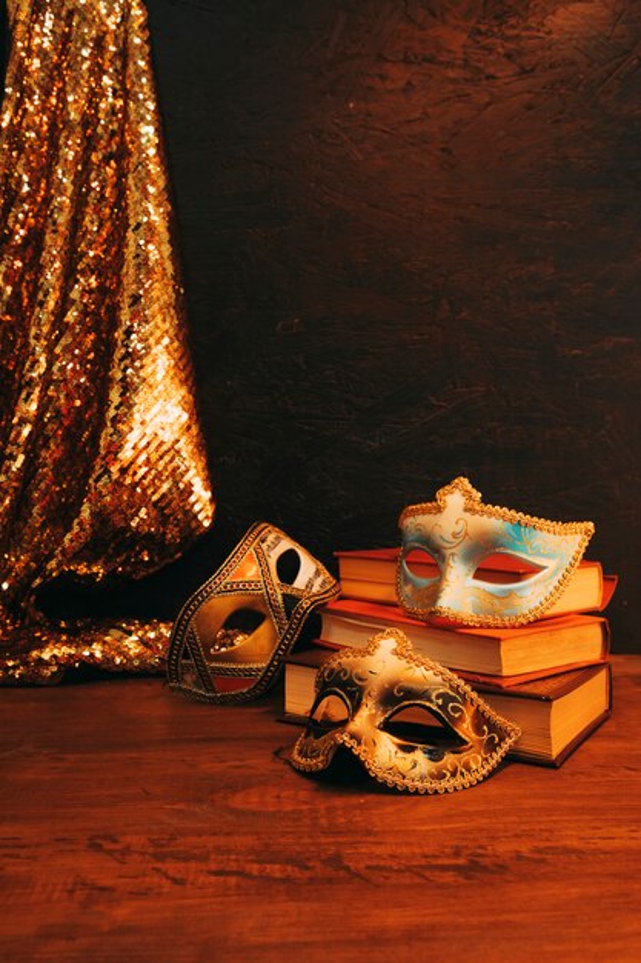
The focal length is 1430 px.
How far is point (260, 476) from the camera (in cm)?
155.4
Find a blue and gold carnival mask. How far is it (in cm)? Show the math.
Pixel: (472, 546)
Edges: (400, 556), (578, 562)
Size in pixels = √((578 - 400)² + (562 - 556)²) = 178 px
Real size ≈ 14.9 cm
Distance from the camera = focal length · real size / size in pixels = 1430 · 14.9 / 178 = 119.7 cm
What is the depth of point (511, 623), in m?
1.184
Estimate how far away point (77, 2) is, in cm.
149.8
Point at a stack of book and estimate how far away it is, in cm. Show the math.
Pixel: (484, 657)
Edges: (322, 617), (607, 676)
Size in pixels = √((607 - 322)² + (676 - 617)²) = 291 px
Real size ≈ 24.6 cm
Distance from the camera = focal length · real size / size in pixels = 1430 · 24.6 / 291 = 120.9 cm
